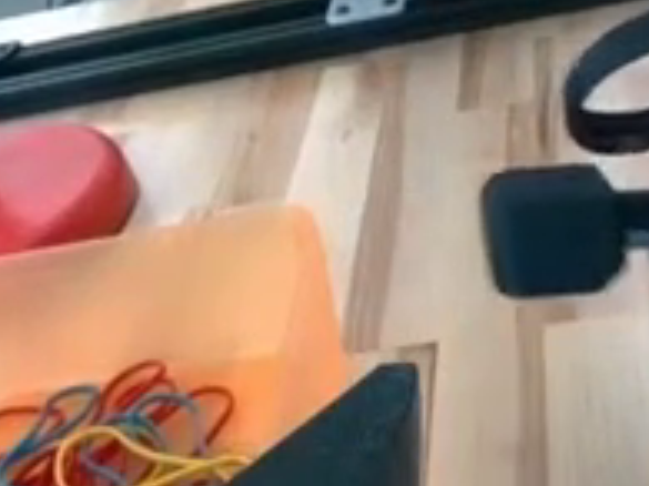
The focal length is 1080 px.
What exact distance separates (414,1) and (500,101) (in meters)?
0.122

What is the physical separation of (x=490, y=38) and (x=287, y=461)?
1.910 ft

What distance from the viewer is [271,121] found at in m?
0.638

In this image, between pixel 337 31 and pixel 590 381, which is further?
pixel 337 31

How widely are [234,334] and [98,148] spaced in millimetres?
191

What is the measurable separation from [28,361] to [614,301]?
0.253 metres

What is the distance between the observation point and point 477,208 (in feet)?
1.668

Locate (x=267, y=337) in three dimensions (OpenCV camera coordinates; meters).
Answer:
(-0.022, 0.039, 0.459)

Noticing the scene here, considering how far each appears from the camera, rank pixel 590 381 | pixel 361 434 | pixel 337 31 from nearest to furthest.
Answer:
pixel 361 434
pixel 590 381
pixel 337 31

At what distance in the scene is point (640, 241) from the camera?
12.52 inches

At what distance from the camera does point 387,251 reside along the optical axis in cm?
50.1

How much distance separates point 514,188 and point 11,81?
0.516 m

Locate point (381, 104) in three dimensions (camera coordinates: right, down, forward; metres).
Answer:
(0.034, -0.079, 0.614)

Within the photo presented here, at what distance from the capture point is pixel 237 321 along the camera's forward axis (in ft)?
1.504

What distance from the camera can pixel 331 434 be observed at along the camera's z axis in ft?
0.289

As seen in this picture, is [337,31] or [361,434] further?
[337,31]

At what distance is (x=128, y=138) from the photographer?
67.5 centimetres

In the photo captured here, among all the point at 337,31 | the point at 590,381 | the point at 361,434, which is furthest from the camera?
the point at 337,31

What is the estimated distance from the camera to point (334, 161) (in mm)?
582

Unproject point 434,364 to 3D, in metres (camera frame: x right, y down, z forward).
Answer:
(0.045, 0.049, 0.431)

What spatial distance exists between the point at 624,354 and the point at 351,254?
0.498 feet

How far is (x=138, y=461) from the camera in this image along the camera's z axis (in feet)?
1.381
